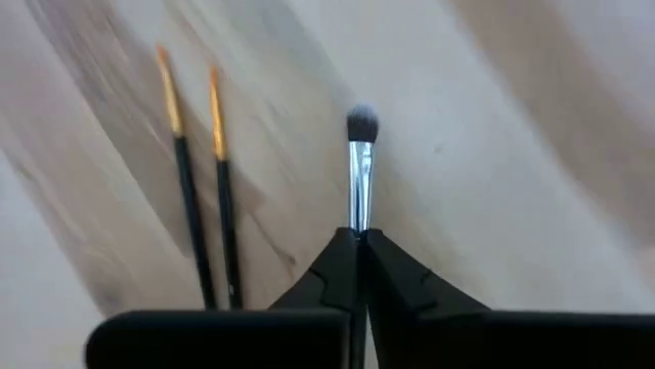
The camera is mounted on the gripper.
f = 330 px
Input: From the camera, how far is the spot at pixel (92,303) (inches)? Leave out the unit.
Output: 5.3
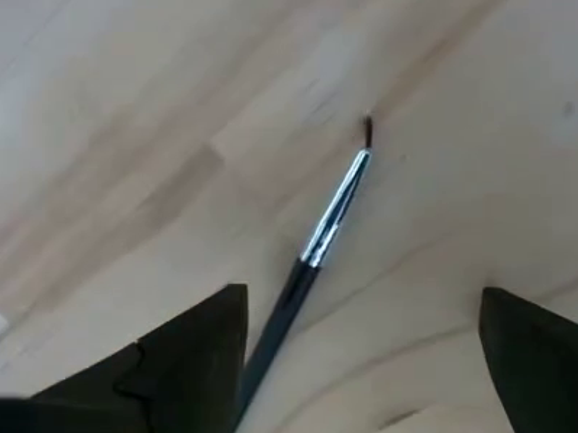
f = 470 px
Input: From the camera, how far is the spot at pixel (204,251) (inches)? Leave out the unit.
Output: 4.9
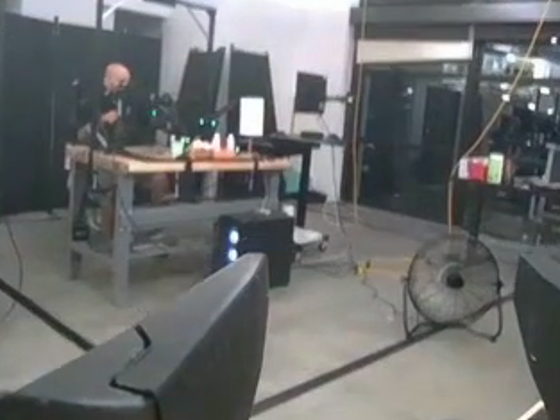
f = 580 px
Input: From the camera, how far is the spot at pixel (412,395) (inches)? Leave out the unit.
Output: 102.6
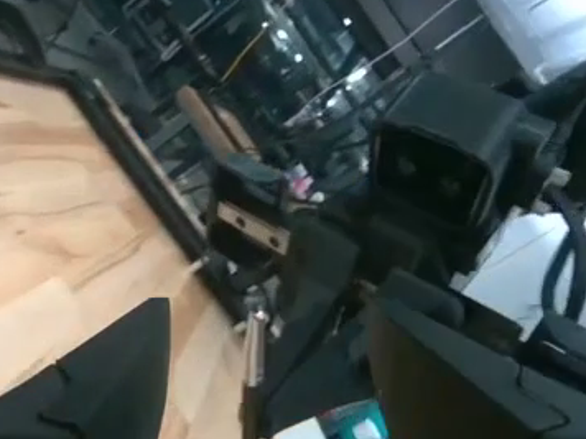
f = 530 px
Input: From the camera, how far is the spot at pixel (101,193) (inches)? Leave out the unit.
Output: 23.8
